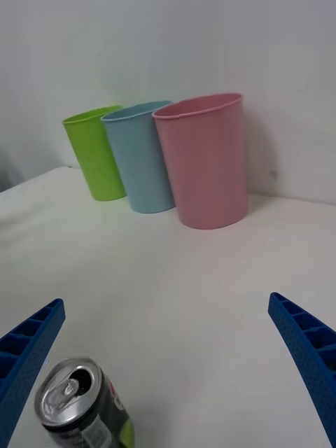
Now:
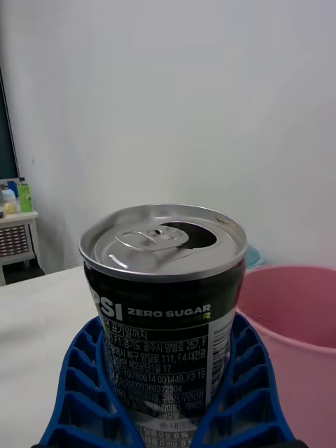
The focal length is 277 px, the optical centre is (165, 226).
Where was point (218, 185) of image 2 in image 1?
[135, 61]
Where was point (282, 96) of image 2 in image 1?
out of view
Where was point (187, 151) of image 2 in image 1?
[105, 38]
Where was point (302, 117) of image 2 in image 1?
out of view
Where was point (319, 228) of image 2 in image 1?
[202, 72]
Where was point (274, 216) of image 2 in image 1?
[176, 73]
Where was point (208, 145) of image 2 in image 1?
[121, 28]
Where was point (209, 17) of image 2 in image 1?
out of view
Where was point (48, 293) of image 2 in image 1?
[20, 196]
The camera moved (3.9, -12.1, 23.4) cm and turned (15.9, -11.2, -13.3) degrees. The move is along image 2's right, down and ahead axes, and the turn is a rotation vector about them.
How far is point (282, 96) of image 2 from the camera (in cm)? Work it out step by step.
In image 1: out of view, so can't triangulate
Depth by eye ≈ 37.3 cm
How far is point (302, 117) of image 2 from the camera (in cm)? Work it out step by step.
In image 1: out of view, so can't triangulate
Depth by eye ≈ 35.5 cm
